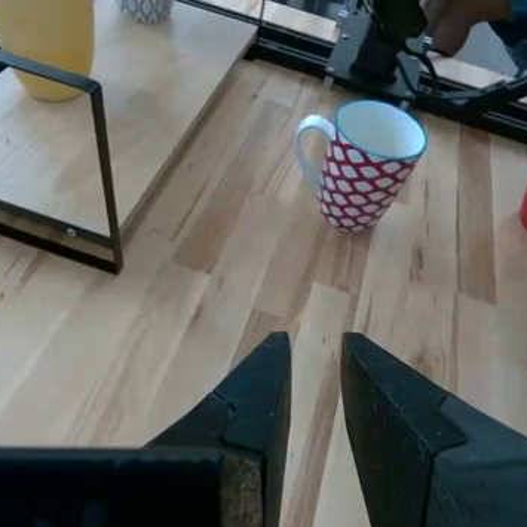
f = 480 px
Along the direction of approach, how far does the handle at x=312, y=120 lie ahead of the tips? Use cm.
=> Around 36.3cm.
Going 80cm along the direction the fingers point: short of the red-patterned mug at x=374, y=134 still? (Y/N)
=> N.
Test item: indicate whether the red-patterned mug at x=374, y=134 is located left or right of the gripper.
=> Right.
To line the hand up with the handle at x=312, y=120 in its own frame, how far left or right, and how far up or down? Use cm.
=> 2.0cm to the right, then 3.4cm up.
